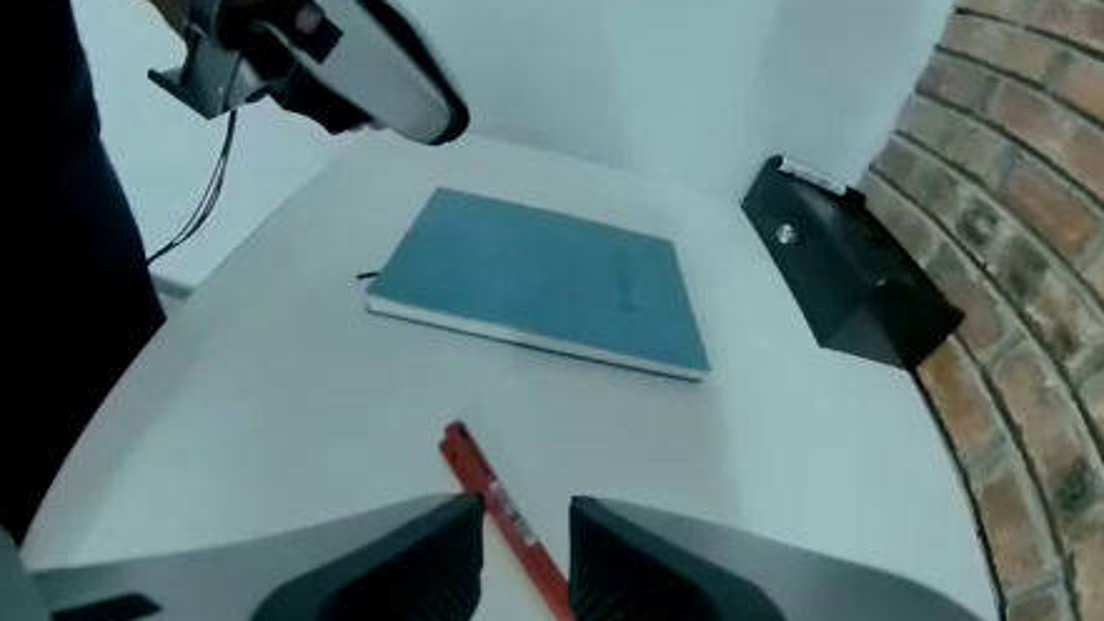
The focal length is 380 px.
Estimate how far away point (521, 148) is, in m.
0.432
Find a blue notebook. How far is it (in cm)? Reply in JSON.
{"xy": [486, 269], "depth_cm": 24.6}
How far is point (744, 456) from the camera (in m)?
0.192
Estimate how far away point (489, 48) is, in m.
0.385
